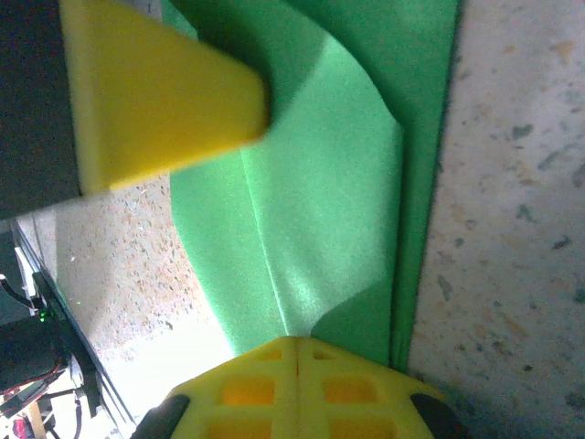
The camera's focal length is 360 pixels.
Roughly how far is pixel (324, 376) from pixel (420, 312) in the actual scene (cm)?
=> Roughly 2.2cm.
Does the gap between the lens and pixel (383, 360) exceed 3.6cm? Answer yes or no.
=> yes
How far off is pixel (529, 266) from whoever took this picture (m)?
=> Around 0.053m.
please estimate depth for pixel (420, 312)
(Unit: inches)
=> Pixel (420, 312) sits about 2.7in away.
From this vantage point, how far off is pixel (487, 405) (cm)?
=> Close to 6.2cm.
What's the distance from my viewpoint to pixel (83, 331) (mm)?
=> Approximately 322mm.
